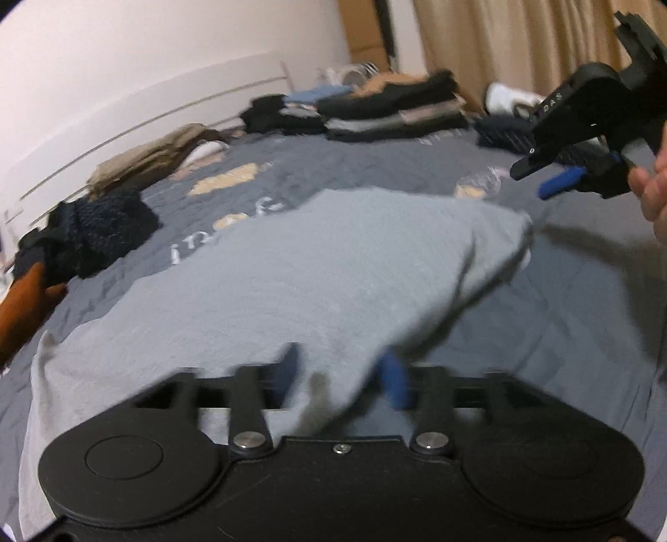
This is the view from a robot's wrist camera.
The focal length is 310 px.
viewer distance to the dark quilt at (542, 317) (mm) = 188
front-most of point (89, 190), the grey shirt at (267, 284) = grey shirt at (267, 284)
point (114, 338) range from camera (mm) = 236
